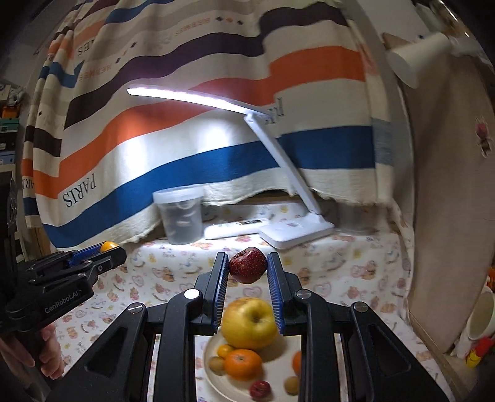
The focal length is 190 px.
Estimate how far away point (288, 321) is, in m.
0.067
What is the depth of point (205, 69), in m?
0.303
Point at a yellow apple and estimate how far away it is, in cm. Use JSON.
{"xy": [249, 323], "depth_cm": 22.3}
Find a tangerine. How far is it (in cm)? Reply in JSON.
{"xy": [243, 363], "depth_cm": 17.9}
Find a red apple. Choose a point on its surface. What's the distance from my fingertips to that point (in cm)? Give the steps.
Where the fingertips would meet: pixel (249, 260), depth ≈ 12.9 cm
Red apple: pixel (247, 265), depth ≈ 11.3 cm
Forward = object depth - fingertip depth = 11.3 - 12.9 = -1.6 cm
Right of the fingertips ≈ -0.1 cm
Down from the fingertips ≈ -0.2 cm
Straight-line distance = √(forward² + right² + down²) = √((-1.6)² + (-0.1)² + (-0.2)²) = 1.6 cm
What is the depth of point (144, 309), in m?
0.065
